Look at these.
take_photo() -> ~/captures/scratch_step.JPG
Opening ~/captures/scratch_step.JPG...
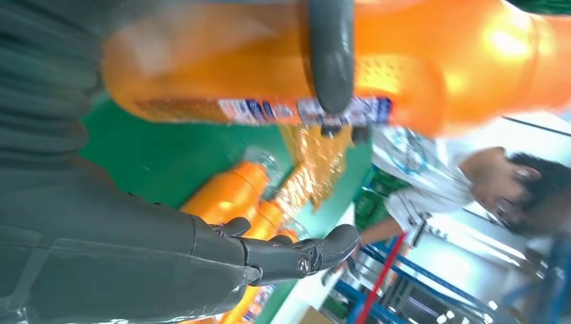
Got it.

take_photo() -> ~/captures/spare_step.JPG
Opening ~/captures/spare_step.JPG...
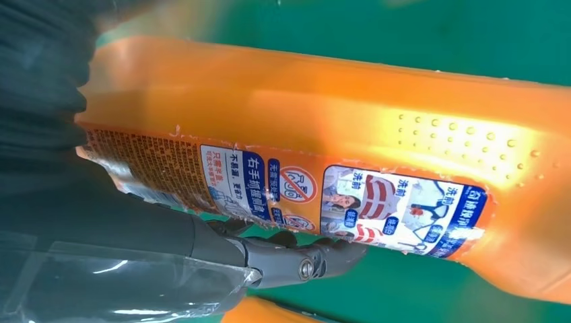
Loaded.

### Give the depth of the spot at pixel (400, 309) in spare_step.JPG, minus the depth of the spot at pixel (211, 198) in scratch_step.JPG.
-12.0 cm

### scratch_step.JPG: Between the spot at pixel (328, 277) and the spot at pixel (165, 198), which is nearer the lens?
the spot at pixel (165, 198)

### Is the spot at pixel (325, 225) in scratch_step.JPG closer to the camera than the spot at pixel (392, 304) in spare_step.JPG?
nope

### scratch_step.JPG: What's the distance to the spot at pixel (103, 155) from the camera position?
~27.3 cm

